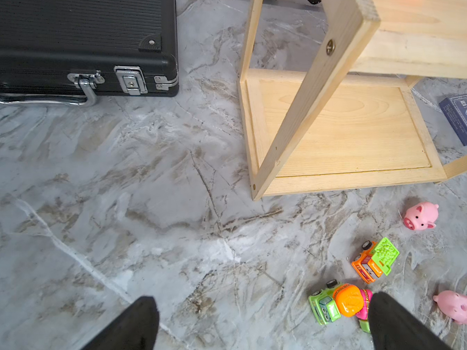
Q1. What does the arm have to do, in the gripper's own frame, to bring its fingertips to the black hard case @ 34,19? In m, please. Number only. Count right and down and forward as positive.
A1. (-0.242, -0.113, +0.229)

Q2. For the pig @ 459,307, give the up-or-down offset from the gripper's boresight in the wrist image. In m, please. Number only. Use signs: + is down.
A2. +0.174

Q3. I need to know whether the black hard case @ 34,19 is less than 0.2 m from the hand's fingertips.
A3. No

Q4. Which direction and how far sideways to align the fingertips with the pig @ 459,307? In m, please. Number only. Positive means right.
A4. +0.238

